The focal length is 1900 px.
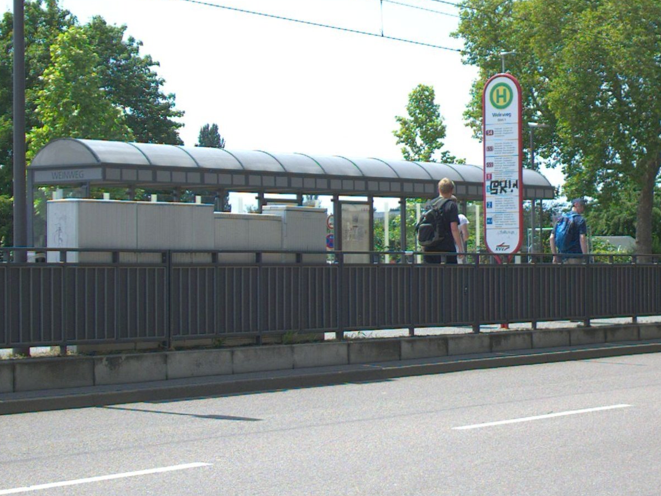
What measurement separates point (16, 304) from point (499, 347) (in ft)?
25.6

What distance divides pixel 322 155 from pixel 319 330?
1945cm

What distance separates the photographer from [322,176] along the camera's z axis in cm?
3842

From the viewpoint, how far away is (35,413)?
15511 millimetres

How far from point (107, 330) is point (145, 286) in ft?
1.95

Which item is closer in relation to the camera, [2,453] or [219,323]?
[2,453]

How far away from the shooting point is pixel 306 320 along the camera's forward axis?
63.9ft

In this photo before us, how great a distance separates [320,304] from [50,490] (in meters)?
8.96

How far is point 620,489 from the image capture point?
11249mm

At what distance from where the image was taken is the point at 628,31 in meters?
77.0

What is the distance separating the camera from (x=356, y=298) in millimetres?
20165

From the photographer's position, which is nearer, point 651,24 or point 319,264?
point 319,264

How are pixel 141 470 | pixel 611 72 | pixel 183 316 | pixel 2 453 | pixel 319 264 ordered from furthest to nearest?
pixel 611 72, pixel 319 264, pixel 183 316, pixel 2 453, pixel 141 470

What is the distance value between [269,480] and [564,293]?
1314 centimetres

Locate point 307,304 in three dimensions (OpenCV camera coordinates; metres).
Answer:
(-0.23, 0.58, 19.55)

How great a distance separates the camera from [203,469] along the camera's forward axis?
472 inches

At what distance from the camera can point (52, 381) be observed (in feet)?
53.5

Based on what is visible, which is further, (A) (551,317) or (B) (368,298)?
(A) (551,317)

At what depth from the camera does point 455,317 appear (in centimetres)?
2188

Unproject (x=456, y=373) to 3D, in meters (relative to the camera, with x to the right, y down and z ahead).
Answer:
(1.36, 1.35, 20.47)

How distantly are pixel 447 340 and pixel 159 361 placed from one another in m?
5.03

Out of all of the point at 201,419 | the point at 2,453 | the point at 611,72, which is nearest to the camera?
the point at 2,453

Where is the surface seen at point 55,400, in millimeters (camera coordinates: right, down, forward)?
(-2269, 1252, 15700)
